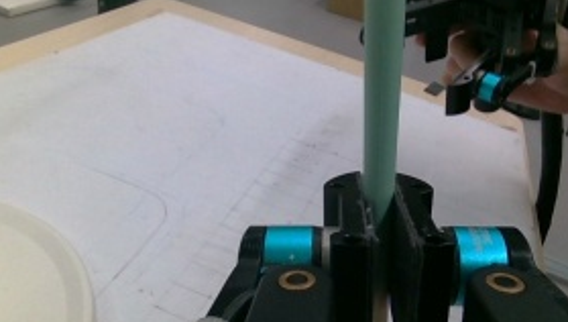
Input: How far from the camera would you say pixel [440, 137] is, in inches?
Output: Depth: 19.1 inches.
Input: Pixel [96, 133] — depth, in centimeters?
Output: 38.5 centimeters or so.
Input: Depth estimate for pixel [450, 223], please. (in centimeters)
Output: Depth: 36.2 centimeters.
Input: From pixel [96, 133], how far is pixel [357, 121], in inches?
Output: Roughly 10.0 inches in a straight line.
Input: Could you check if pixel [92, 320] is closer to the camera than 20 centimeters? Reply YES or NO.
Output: NO
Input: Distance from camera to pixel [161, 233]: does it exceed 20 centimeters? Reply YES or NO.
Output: YES
